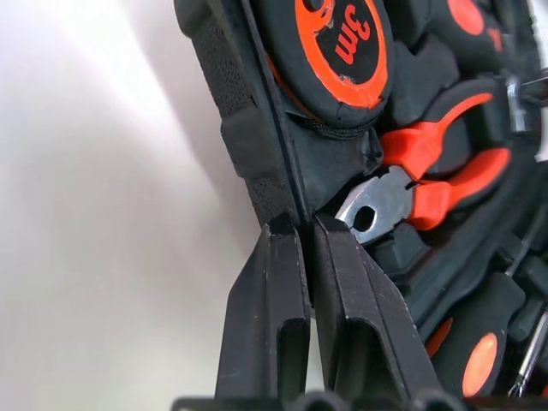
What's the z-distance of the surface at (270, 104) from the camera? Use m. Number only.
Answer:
0.085
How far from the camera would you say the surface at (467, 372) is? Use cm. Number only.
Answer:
12.2
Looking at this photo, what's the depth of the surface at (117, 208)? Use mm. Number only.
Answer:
112
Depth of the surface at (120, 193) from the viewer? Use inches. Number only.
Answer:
4.4
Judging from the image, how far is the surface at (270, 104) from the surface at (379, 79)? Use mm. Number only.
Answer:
45
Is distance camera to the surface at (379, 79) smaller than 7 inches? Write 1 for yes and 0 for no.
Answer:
1
